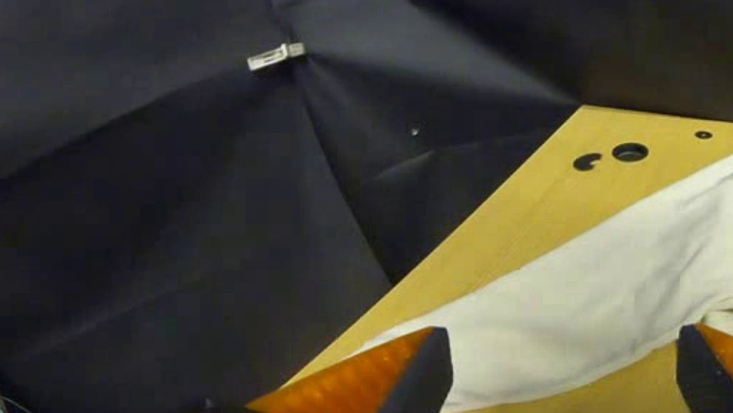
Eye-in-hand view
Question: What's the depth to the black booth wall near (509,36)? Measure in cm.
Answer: The black booth wall near (509,36) sits about 68 cm away.

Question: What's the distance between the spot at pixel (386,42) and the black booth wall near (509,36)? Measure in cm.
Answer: About 22 cm.

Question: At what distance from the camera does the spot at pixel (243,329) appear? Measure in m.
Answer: Close to 0.82 m.

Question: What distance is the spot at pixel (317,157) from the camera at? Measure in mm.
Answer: I'd estimate 817 mm.

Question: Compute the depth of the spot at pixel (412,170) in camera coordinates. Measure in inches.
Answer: That's 34 in.

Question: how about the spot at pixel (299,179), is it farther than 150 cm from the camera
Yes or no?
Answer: no

